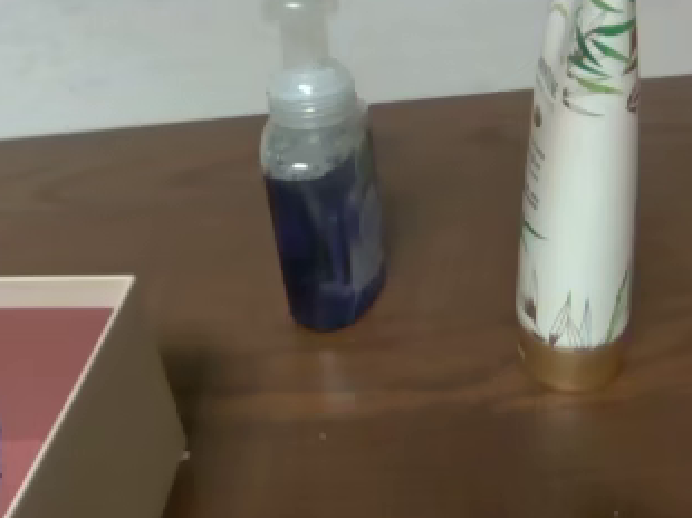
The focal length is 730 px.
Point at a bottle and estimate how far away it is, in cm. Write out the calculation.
Pixel: (318, 152)
Endpoints: (262, 158), (368, 142)
Size in the image = √((368 - 262)² + (158 - 142)²) = 107 px
Actual size ≈ 5.1 cm
Depth = focal length × actual size / size in the image = 730 × 5.1 / 107 = 34.8 cm
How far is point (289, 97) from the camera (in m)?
0.323
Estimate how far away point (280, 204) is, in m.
0.338
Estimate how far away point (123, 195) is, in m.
0.519
